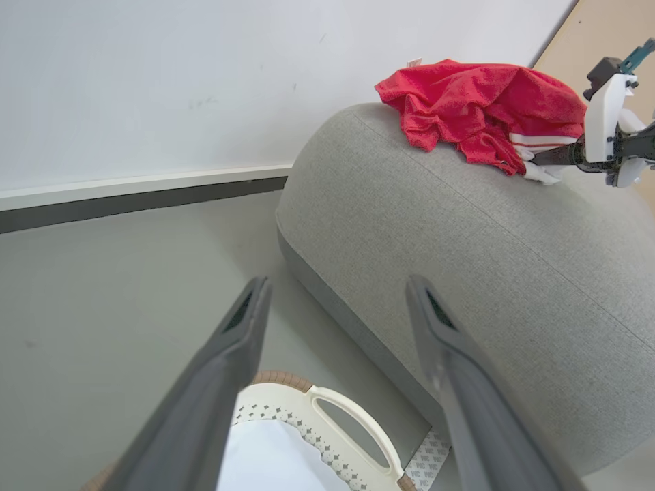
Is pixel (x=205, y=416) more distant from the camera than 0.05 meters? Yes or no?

Yes.

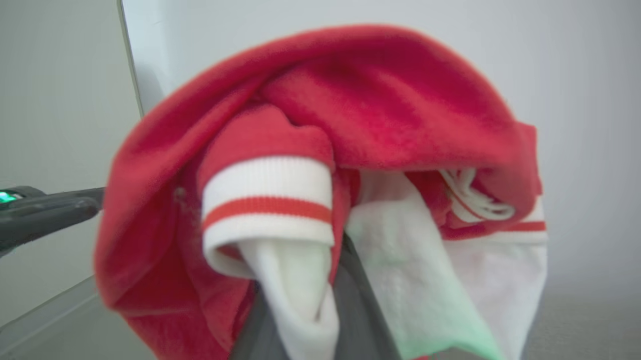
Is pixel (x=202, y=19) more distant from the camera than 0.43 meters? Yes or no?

Yes.

